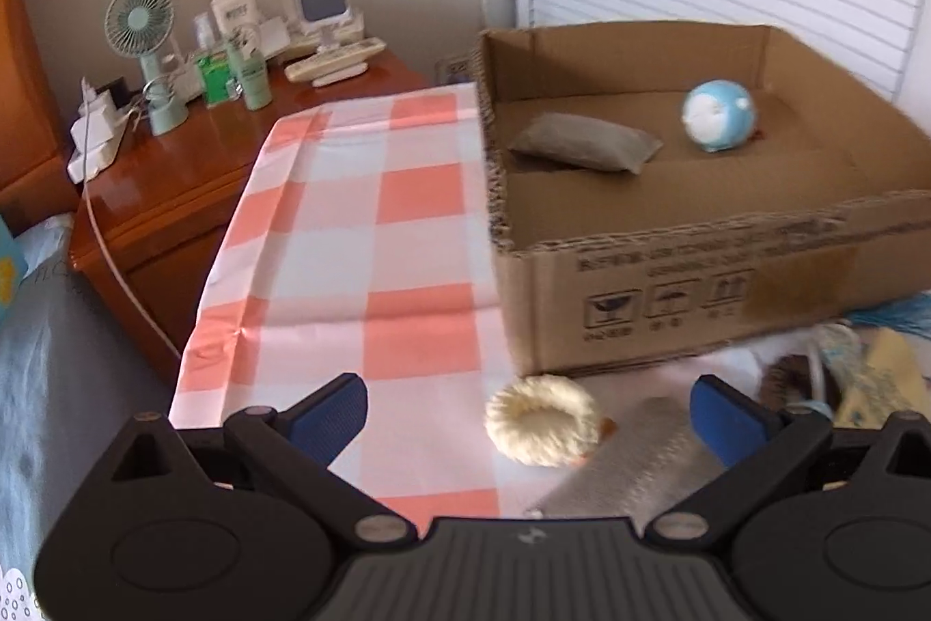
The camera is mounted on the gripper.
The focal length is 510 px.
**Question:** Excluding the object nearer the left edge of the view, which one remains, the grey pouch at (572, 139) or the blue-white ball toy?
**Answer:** The blue-white ball toy.

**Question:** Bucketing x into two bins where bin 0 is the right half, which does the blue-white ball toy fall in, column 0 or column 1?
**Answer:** Column 0.

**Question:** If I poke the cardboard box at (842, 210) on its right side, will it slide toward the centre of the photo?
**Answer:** Yes.

